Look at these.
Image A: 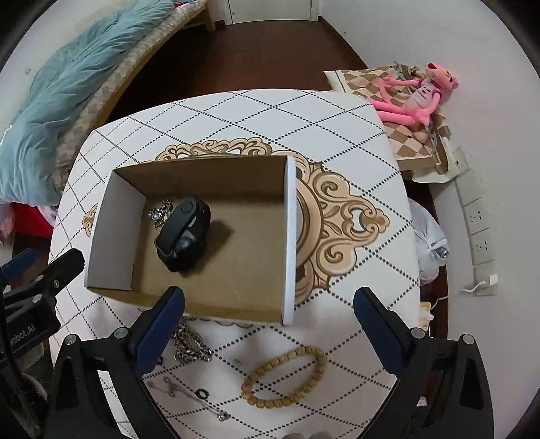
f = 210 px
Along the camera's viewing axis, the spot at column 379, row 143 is 231 millimetres out.
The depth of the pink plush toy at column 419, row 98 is 420 millimetres.
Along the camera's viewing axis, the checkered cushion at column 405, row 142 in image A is 487 millimetres out.
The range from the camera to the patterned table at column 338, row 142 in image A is 233 millimetres.
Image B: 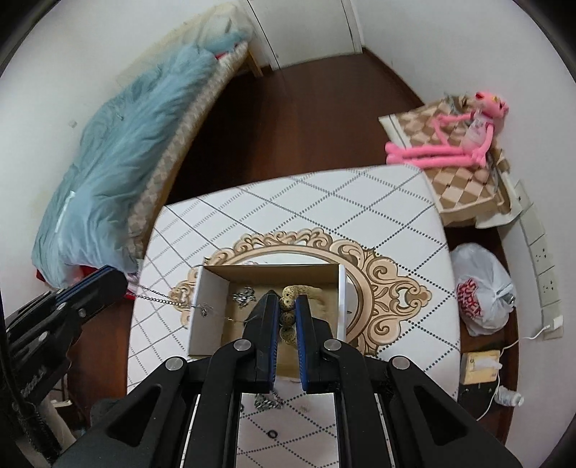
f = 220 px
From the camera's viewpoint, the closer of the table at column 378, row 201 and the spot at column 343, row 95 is the table at column 378, row 201.
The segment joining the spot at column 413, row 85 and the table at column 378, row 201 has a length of 1180 millimetres.
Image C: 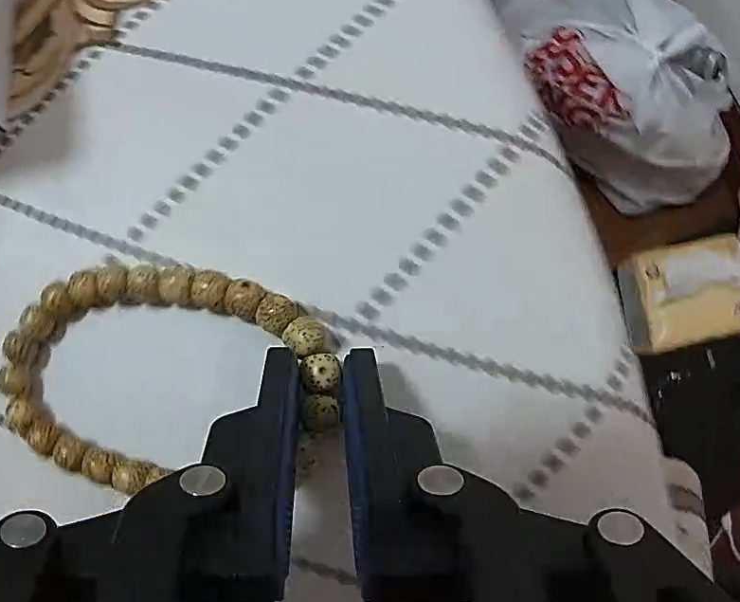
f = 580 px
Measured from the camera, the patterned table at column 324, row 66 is 150 millimetres away.
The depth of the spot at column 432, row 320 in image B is 217 millimetres.
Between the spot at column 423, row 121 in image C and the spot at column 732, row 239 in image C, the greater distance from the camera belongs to the spot at column 732, row 239 in image C.
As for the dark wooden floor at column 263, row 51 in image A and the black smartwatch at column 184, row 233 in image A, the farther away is the dark wooden floor.
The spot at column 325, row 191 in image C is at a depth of 144 millimetres.
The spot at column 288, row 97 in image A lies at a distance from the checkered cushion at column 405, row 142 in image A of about 449 millimetres.
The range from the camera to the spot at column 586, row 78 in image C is 439 millimetres.
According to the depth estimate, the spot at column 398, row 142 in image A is 491 millimetres from the camera.
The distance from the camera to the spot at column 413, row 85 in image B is 867 millimetres.
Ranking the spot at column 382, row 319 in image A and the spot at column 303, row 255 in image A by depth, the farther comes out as the spot at column 303, row 255 in image A.
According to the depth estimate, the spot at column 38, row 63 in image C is 154 millimetres from the camera.
